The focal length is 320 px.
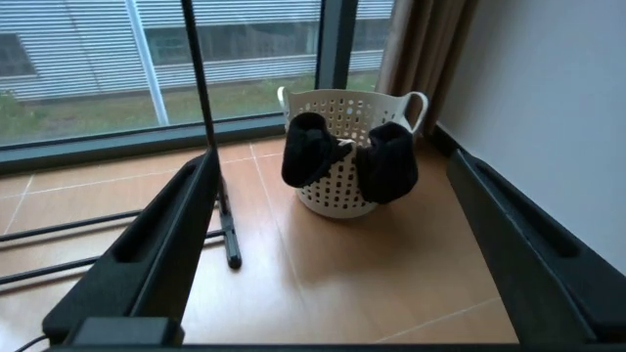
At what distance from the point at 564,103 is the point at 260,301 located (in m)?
1.052

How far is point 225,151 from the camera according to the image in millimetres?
1354

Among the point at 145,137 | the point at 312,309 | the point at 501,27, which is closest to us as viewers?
the point at 312,309

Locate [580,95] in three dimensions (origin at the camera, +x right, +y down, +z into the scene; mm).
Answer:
(759, -235, 896)

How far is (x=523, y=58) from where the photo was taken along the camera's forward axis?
102.9cm

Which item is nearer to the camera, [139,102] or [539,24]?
[539,24]

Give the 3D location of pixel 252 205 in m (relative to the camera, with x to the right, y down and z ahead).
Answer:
(-0.210, 0.099, 1.126)

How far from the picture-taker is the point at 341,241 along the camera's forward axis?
1036 mm

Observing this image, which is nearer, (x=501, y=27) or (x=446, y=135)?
(x=501, y=27)

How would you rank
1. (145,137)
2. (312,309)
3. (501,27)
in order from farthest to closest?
1. (145,137)
2. (501,27)
3. (312,309)

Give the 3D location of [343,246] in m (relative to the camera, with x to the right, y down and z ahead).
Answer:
(0.100, 0.221, 1.019)

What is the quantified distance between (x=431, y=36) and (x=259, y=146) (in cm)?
79.5

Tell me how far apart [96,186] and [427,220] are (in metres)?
1.198

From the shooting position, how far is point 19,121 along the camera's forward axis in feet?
3.801

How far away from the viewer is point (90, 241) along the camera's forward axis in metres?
0.967

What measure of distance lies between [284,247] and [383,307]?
0.340 metres

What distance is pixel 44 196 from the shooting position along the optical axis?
3.580 ft

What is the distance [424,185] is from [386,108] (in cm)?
36.8

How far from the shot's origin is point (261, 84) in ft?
4.562

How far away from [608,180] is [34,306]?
61.49 inches

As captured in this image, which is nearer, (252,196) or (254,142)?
(252,196)

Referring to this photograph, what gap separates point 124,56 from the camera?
1140mm

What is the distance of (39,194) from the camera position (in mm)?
1094
